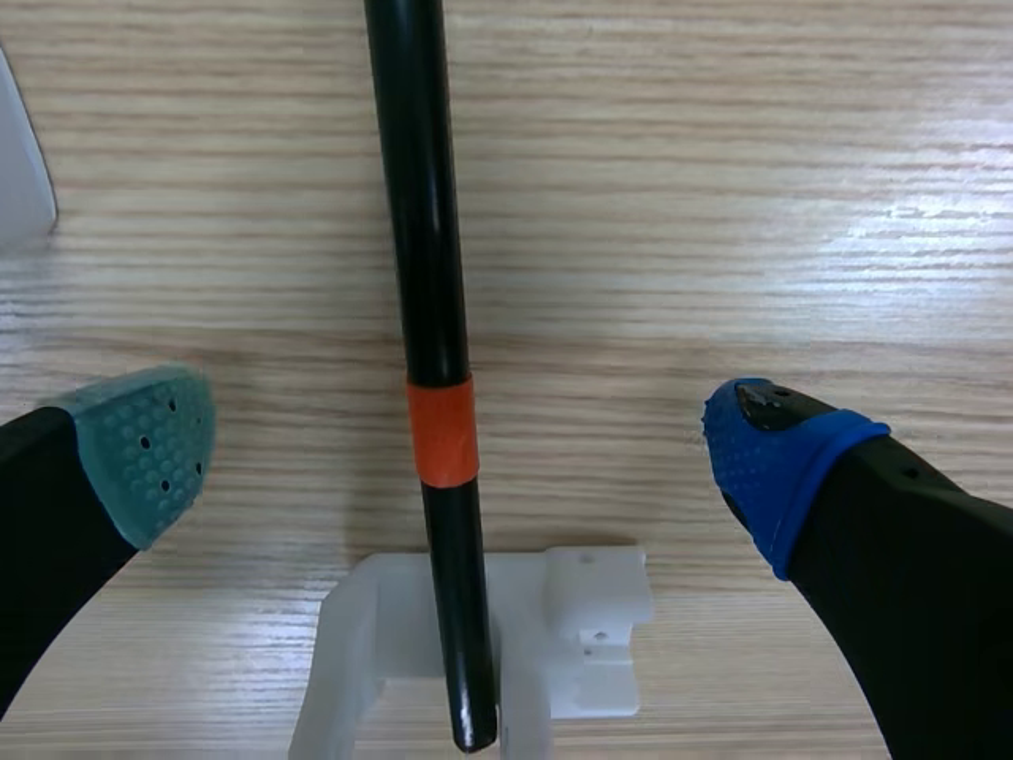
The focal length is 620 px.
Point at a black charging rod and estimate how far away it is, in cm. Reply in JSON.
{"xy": [424, 238], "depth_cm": 10.0}
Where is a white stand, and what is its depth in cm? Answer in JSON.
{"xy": [589, 632], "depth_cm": 15.9}
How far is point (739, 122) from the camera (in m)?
0.12
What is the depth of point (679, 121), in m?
0.12
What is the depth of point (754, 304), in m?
0.14
